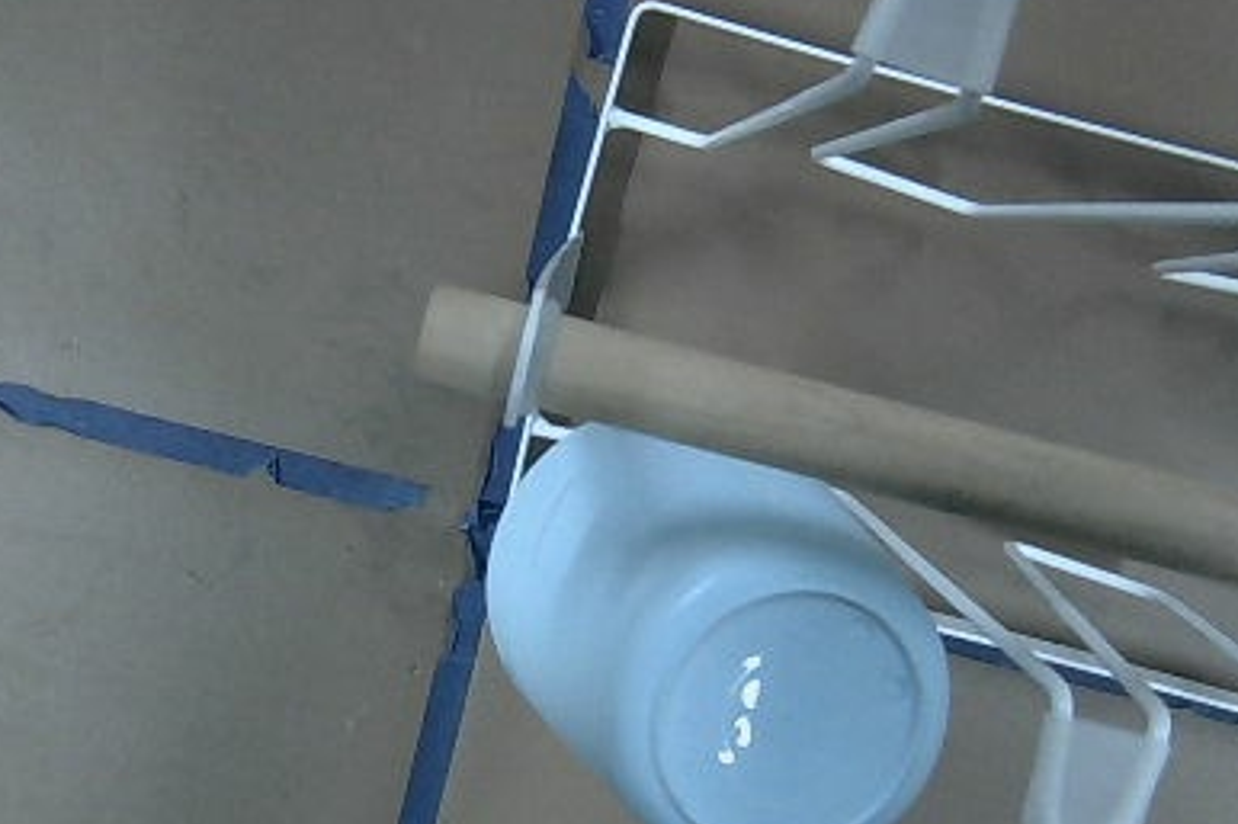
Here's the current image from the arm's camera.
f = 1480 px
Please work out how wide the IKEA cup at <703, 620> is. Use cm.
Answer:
5.9
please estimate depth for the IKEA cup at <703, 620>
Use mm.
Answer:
229
